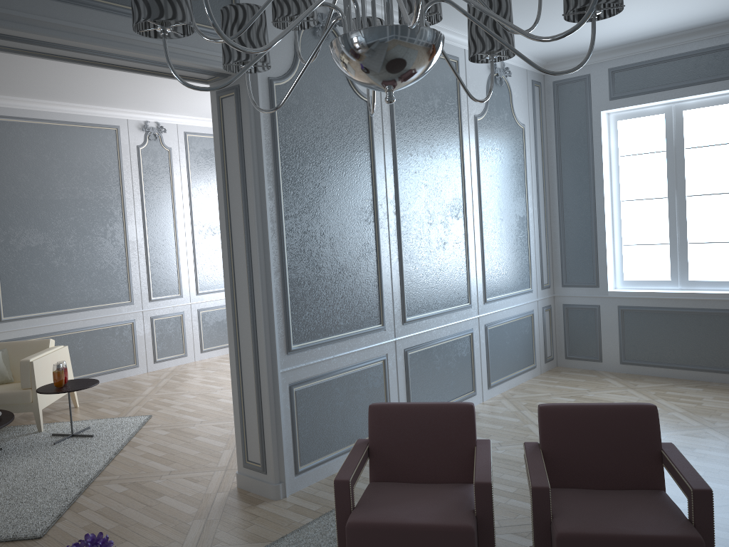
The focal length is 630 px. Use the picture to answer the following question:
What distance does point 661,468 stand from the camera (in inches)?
94.5

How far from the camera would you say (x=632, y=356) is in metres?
5.38

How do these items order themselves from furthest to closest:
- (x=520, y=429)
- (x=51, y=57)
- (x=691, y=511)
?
1. (x=520, y=429)
2. (x=51, y=57)
3. (x=691, y=511)

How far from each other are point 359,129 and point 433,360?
165 centimetres

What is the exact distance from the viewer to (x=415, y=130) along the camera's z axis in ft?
13.8

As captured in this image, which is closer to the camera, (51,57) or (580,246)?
(51,57)

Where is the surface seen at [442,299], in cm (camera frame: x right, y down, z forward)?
(55, 26, 443)

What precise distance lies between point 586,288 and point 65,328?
4871mm

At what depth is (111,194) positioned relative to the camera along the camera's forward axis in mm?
6410

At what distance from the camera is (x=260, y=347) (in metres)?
3.26

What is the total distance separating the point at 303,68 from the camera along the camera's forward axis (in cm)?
143

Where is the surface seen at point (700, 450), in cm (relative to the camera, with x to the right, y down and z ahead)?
(192, 107, 359)

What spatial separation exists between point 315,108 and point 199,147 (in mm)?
4069

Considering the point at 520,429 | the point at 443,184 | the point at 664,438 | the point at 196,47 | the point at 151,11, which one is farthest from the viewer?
the point at 443,184

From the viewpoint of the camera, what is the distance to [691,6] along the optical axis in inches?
168

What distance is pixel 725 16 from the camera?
4564 millimetres

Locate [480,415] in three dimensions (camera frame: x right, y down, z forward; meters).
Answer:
(0.82, 1.09, 4.50)

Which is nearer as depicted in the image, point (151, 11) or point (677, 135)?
point (151, 11)

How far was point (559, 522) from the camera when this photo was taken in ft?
6.89

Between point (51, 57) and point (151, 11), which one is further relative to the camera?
point (51, 57)

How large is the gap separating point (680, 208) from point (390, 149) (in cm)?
273

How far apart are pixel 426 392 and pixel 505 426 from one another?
22.3 inches

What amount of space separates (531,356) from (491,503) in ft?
11.1
